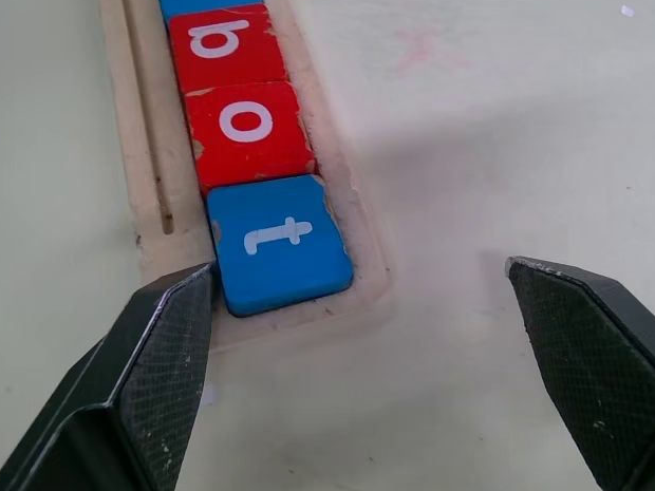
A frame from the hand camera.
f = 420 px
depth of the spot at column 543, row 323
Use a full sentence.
Seen from the camera, the spot at column 543, row 323 lies at a depth of 85 mm.

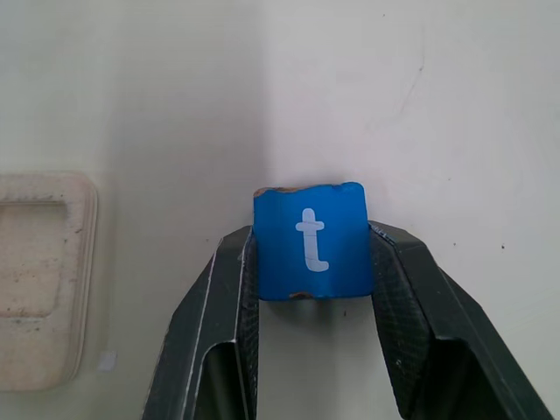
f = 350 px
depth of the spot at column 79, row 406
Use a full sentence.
Seen from the camera, the spot at column 79, row 406 lies at a depth of 94 mm.

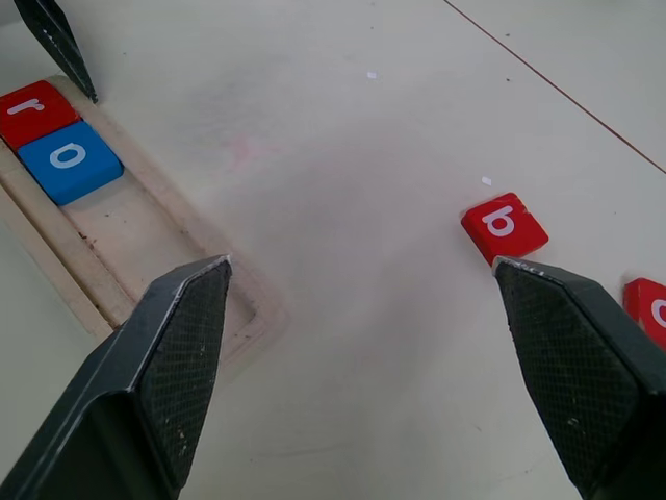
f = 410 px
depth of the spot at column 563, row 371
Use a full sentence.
Seen from the camera, the spot at column 563, row 371 lies at a depth of 72 mm.

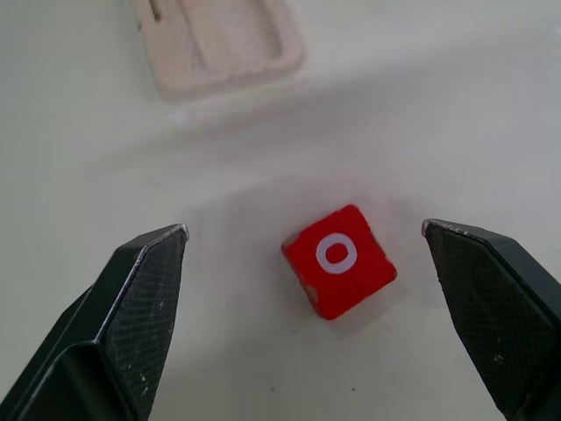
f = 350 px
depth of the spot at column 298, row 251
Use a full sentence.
Seen from the camera, the spot at column 298, row 251 lies at a depth of 118 mm.

